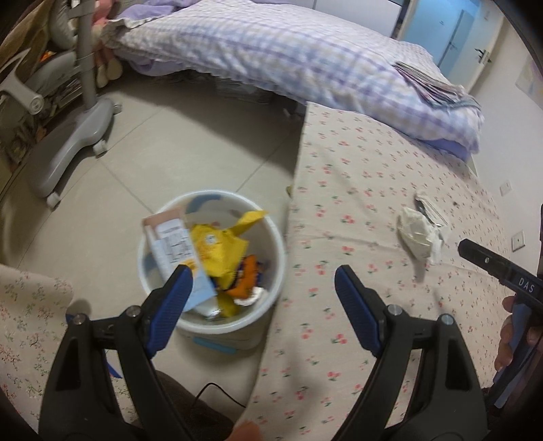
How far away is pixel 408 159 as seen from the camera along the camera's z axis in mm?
346

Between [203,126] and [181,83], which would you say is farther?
[181,83]

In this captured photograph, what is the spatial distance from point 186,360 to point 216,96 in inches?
41.45

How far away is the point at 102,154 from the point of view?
66.1 centimetres

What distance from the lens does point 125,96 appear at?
86.8 centimetres

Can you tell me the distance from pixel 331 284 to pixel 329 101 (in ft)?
1.427

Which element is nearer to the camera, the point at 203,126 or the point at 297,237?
the point at 297,237

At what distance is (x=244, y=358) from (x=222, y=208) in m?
0.389

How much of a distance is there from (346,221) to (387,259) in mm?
79

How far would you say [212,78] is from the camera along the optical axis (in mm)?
896

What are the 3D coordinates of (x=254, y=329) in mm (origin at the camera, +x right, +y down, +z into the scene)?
(-18, 222, 356)

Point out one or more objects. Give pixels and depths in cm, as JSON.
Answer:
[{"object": "yellow wrapper", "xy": [217, 247], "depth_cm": 26.6}, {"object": "crumpled white tissue", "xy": [419, 234], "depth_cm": 22.6}, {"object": "white trash bin", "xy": [272, 234], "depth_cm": 26.5}, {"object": "flowered tablecloth", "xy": [356, 176], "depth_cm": 30.3}, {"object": "carton", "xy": [173, 247], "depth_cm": 22.0}, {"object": "checked quilt", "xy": [288, 51], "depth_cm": 43.1}]

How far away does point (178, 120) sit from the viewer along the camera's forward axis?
2.554 feet

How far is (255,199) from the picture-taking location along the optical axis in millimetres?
637

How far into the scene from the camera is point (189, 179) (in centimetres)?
64.5

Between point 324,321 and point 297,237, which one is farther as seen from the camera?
point 297,237

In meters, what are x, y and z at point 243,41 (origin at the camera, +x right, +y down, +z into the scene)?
(-0.059, -0.512, 0.464)

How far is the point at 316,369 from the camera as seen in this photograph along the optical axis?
177 millimetres
